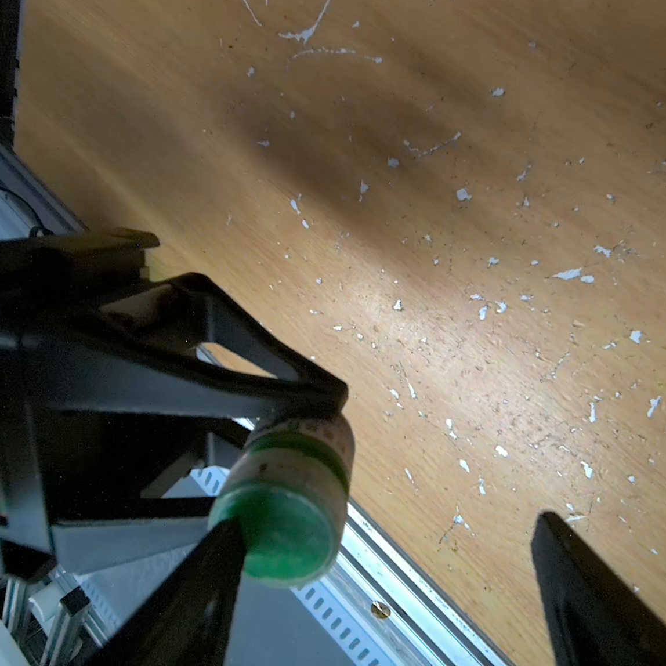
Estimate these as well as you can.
- L/R of the paint jar w.r.t. gripper: left
- depth to the paint jar: 9.1cm
- the paint jar vertical displacement from gripper boresight, wrist camera: up by 1.3cm
